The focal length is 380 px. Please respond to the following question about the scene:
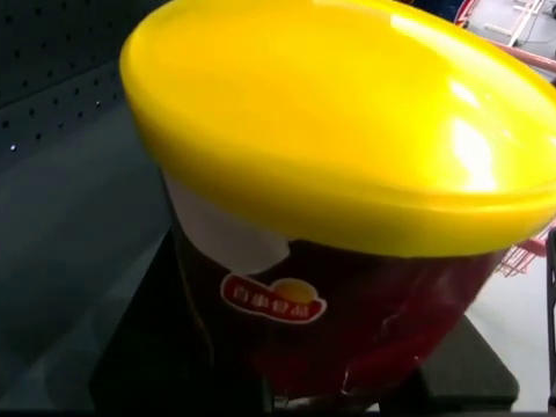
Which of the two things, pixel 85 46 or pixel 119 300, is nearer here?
pixel 119 300

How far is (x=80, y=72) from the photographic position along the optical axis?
343 mm

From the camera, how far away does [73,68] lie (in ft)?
1.10

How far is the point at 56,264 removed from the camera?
0.25m

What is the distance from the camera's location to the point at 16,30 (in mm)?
276

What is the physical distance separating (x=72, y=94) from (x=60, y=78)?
0.02 metres

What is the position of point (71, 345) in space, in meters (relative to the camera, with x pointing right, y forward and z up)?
(-0.124, 0.217, -0.082)

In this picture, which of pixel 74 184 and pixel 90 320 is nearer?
pixel 90 320

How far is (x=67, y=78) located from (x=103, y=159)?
85 mm

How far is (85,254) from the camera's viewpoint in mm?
256

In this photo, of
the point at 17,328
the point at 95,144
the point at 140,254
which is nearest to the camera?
the point at 17,328

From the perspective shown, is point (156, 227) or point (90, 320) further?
point (156, 227)

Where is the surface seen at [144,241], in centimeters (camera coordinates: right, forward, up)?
(-9.8, 27.2, -2.4)

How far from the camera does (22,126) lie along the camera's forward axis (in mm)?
304

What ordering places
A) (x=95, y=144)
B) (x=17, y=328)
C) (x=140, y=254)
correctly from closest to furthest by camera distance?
(x=17, y=328) → (x=140, y=254) → (x=95, y=144)

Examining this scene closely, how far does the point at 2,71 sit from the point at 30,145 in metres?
0.06

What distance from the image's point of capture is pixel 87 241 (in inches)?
10.33

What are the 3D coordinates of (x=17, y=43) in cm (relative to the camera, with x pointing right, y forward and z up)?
(-20.0, 28.0, 12.7)

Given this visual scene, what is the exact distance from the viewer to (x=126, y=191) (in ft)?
0.99

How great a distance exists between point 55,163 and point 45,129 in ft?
0.14

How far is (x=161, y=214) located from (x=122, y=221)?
0.03 m

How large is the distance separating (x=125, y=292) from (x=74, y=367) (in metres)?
0.05

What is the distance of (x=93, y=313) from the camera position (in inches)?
9.14
